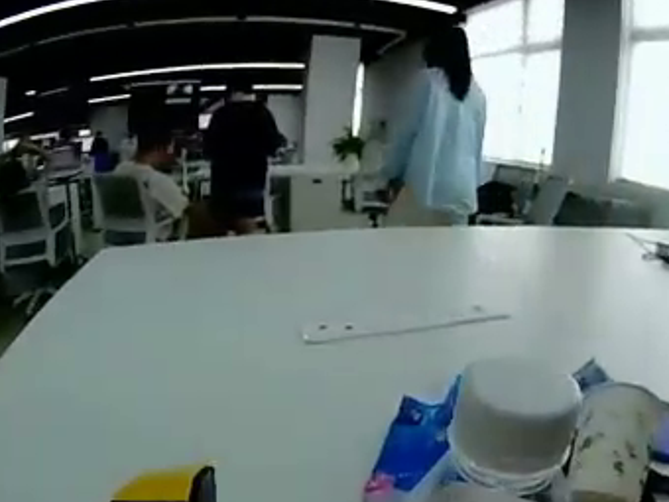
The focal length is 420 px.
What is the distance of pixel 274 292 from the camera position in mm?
657

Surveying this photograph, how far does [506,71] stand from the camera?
3.539 meters

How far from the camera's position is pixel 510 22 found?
3442 mm

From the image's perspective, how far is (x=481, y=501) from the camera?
8.5cm

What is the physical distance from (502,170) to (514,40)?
1611mm

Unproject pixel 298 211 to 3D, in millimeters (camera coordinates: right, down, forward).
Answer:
(-284, -301, 3203)

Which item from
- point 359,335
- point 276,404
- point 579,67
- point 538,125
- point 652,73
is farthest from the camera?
point 538,125

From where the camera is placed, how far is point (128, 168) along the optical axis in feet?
6.987

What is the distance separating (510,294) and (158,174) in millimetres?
2101

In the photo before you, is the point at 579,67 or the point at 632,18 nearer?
the point at 632,18

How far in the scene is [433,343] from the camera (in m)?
0.480

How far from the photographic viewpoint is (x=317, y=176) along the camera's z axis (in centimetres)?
318.1

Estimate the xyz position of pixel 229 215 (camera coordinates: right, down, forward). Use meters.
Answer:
(-0.686, -0.233, 2.641)

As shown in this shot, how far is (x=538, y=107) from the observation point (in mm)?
3178

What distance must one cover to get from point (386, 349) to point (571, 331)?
0.262 metres

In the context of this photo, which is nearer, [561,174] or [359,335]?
[359,335]

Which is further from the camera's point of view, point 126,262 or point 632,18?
point 632,18

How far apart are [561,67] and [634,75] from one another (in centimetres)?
72.2

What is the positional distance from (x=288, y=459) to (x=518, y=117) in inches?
150.67

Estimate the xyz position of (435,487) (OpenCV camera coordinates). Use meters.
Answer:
(0.025, 0.063, 0.097)

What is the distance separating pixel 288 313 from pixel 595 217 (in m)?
2.131

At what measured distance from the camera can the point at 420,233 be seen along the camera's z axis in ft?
3.511

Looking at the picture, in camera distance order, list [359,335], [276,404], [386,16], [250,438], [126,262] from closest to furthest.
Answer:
[250,438], [276,404], [359,335], [126,262], [386,16]
